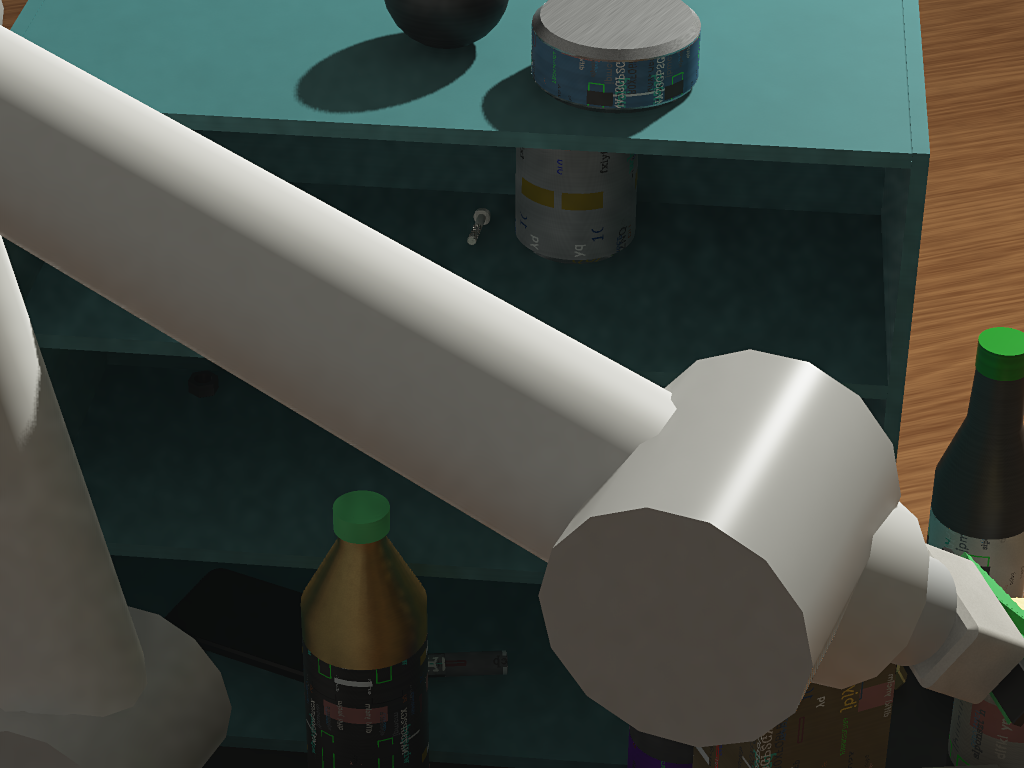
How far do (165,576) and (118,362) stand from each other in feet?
0.470

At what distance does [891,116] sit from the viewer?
1.277 metres

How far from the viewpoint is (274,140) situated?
1.480 m

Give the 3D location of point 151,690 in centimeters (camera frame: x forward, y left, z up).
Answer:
(132.6, 18.6, -15.8)

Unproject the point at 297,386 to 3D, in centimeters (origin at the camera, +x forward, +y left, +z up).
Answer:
(101.0, 8.4, -0.1)

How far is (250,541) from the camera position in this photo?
4.680ft

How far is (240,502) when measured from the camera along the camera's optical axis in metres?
1.457

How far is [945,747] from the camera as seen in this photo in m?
1.502

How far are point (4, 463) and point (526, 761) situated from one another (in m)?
0.396

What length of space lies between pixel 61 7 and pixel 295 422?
29.2 centimetres

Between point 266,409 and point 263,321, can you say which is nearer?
point 263,321

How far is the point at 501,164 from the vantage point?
147.4cm

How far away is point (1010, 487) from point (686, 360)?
0.243 metres

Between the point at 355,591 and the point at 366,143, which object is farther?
the point at 366,143

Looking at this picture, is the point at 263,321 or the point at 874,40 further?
the point at 874,40

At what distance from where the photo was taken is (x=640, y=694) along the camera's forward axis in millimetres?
936

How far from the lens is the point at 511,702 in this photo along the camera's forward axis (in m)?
1.520
